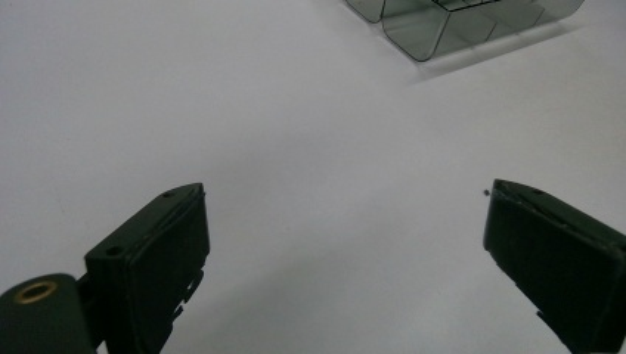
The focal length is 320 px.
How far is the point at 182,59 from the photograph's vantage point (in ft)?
0.739

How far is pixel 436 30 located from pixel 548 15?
0.148m

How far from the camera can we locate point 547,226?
0.225 ft

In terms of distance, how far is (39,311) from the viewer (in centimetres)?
5.2

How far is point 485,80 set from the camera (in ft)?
0.778

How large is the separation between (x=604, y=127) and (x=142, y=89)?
1.011 ft

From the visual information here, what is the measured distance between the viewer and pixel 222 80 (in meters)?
0.215

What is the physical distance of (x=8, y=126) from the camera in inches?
7.00

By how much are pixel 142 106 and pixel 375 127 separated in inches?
5.67

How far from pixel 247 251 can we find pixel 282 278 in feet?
0.067

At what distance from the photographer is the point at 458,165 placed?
186 mm

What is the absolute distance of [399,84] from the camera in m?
0.226

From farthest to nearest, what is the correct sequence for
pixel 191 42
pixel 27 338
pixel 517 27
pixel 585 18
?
1. pixel 585 18
2. pixel 517 27
3. pixel 191 42
4. pixel 27 338

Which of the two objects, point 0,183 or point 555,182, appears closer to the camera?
point 0,183

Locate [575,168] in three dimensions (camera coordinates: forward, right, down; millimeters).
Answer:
(191, 158, -5)

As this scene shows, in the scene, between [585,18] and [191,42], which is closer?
[191,42]

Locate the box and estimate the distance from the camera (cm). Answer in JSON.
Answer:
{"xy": [456, 22], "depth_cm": 21.5}

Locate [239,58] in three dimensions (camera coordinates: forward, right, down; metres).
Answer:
(0.231, -0.053, -0.086)
